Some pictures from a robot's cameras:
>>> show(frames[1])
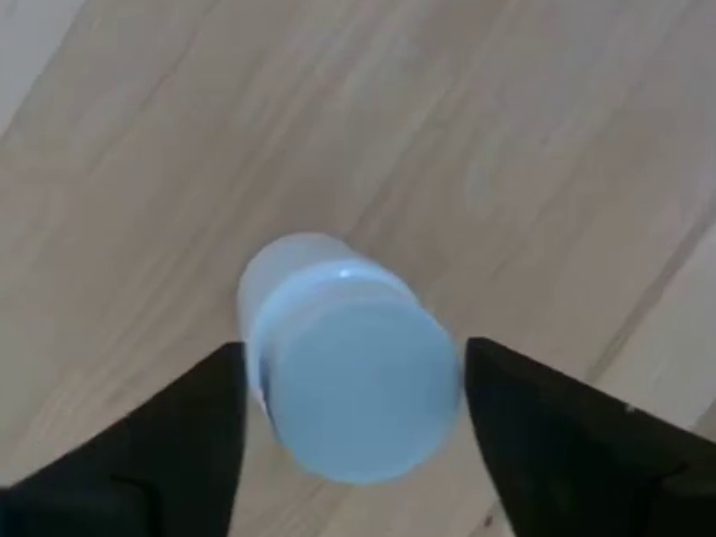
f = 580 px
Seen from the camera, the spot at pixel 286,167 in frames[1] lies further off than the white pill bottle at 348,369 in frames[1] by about 0.064 m.
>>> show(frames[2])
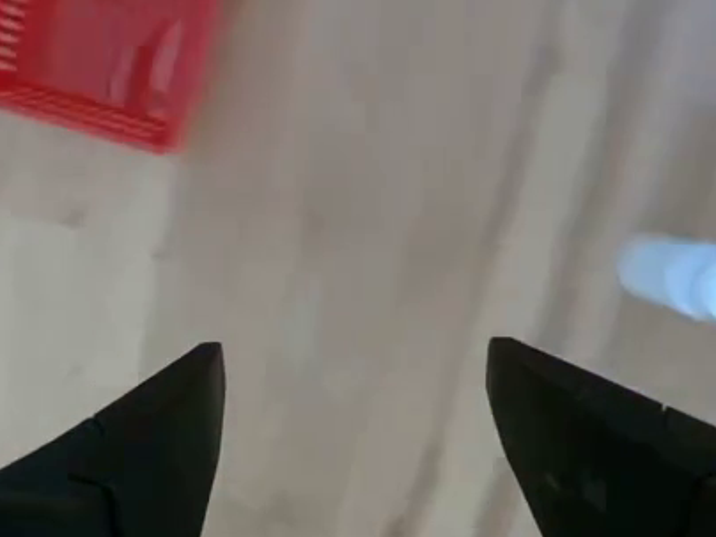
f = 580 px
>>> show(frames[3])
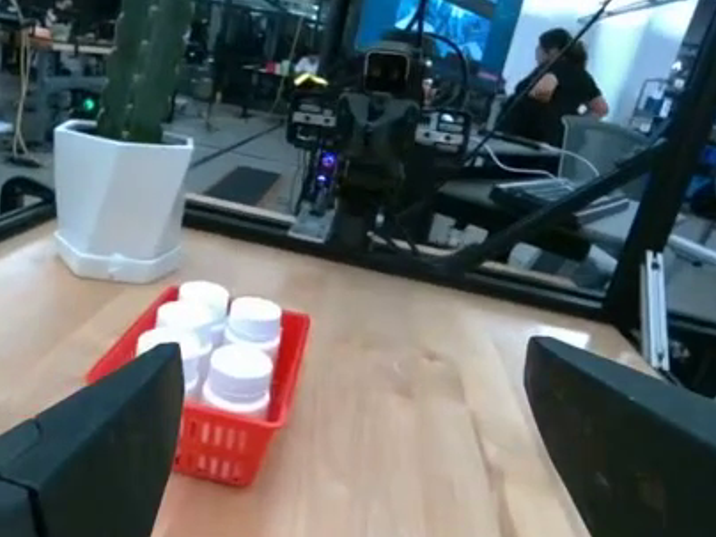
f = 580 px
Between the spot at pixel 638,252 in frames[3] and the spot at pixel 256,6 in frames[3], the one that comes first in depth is the spot at pixel 638,252 in frames[3].
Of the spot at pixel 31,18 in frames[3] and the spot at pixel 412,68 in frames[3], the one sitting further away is the spot at pixel 31,18 in frames[3].
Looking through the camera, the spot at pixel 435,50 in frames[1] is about 0.166 m away.
